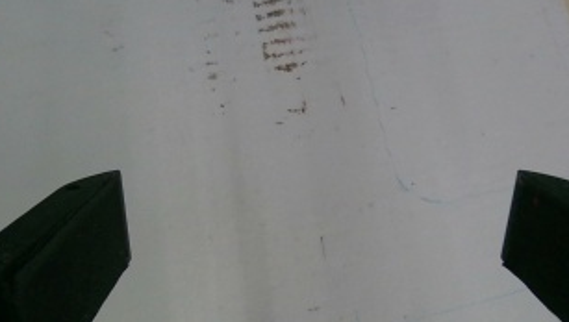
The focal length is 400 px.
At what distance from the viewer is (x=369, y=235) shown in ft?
0.901

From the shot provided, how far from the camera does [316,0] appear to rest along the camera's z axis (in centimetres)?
31.3

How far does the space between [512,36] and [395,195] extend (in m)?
0.179

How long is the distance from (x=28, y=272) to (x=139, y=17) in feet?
0.860

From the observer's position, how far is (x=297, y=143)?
28.2 centimetres

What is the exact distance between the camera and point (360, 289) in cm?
26.5

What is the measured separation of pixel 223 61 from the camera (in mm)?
287

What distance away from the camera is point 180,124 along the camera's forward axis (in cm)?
27.1

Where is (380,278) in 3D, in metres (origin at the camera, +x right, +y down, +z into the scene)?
(0.064, 0.078, 0.269)

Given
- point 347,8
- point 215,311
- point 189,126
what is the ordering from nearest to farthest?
1. point 215,311
2. point 189,126
3. point 347,8

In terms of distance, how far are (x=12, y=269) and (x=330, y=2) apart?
30.2 centimetres

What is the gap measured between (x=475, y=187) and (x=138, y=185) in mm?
238

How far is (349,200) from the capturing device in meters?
0.278

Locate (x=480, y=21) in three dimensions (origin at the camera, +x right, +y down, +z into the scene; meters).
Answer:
(0.163, -0.116, 0.336)

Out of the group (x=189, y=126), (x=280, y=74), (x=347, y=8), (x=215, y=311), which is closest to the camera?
(x=215, y=311)

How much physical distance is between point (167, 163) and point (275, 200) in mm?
75

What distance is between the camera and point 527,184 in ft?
0.286

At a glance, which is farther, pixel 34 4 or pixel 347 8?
pixel 347 8

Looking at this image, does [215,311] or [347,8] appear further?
[347,8]

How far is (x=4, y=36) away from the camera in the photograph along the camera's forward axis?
0.265 meters

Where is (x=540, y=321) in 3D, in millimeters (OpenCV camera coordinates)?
(178, 112, 281)

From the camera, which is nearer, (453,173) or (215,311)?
(215,311)

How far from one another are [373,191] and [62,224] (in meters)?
0.235
